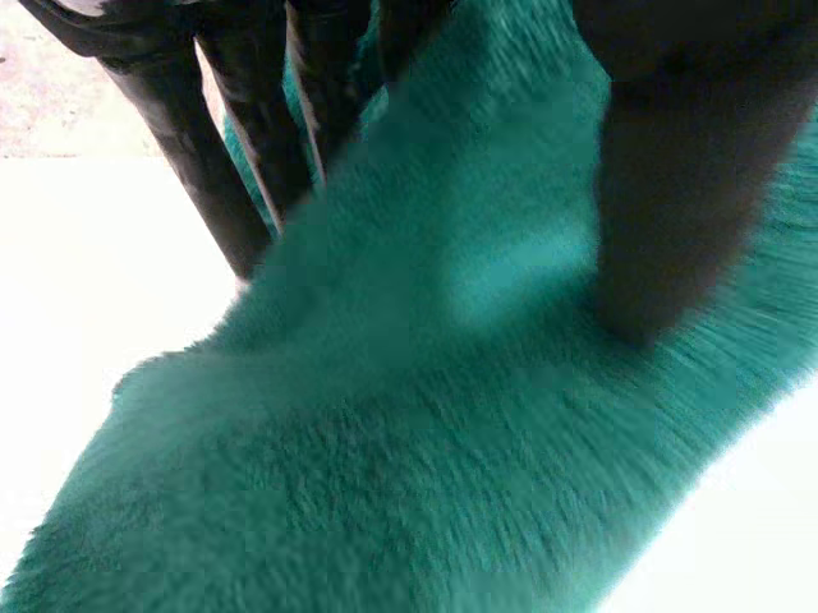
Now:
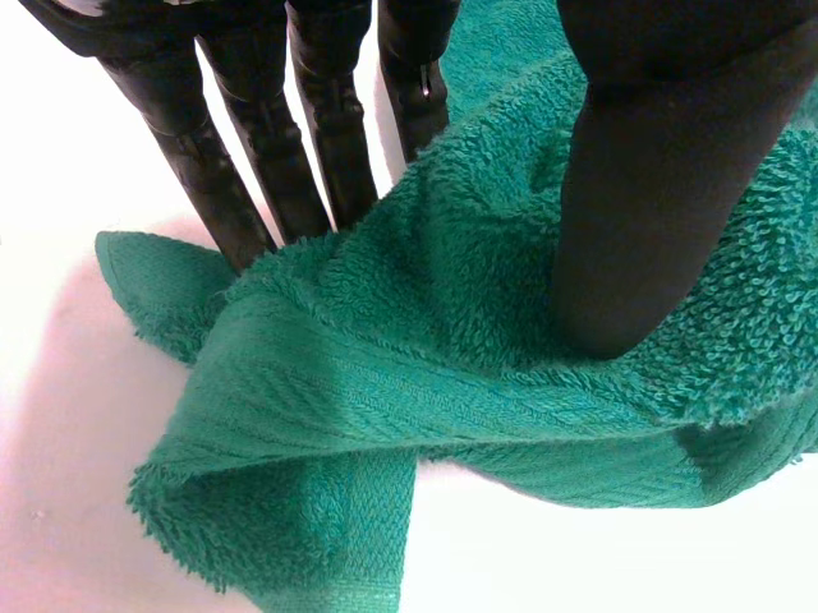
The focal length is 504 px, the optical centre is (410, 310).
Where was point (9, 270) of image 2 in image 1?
out of view
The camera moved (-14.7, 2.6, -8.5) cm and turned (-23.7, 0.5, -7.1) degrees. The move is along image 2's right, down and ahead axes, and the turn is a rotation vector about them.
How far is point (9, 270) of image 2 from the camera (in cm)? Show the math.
Match in image 1: out of view, so can't triangulate
Estimated depth ≈ 18.3 cm
